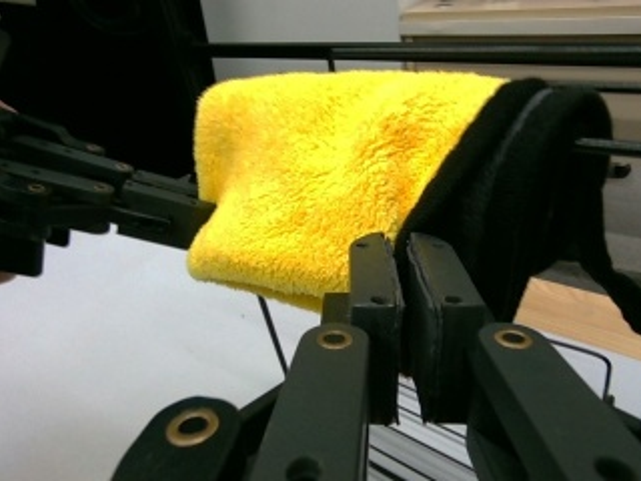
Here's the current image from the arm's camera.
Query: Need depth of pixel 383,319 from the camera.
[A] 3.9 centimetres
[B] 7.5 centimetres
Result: B
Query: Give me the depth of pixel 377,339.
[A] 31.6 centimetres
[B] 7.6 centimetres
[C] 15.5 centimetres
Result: B
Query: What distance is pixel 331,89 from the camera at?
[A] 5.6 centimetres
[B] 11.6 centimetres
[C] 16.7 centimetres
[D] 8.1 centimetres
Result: C
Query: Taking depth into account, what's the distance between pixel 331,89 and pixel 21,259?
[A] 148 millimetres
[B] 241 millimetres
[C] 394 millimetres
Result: A
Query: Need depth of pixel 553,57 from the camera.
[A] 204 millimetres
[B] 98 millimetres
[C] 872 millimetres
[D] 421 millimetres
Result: C
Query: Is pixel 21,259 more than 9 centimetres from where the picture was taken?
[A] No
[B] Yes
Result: B
